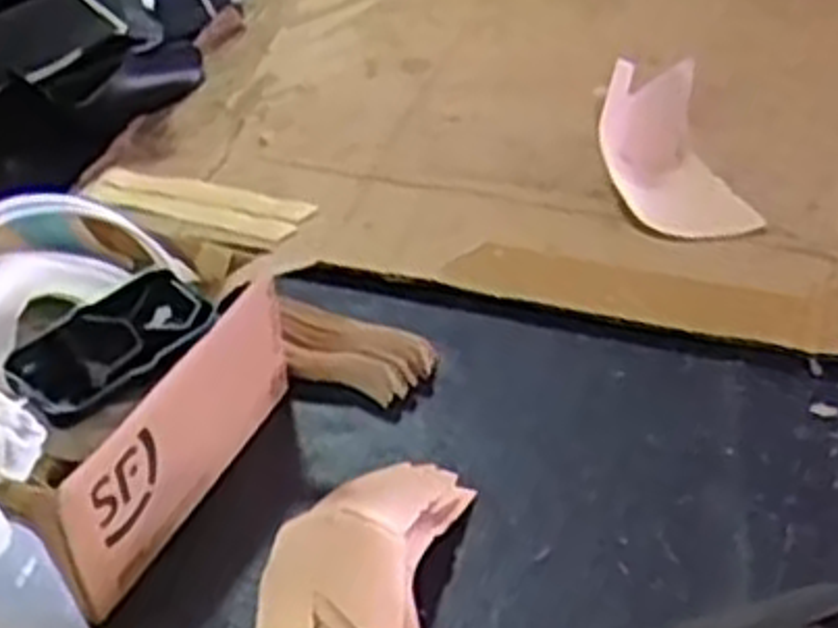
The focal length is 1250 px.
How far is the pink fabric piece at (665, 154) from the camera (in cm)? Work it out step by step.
Edges: (622, 58), (705, 241)
True span ~ 13.8 cm
Span in the image = sqrt((705 - 622)**2 + (241 - 58)**2) = 201 px
Distance from the camera = focal length * true span / span in the image = 1250 * 13.8 / 201 = 85.8 cm
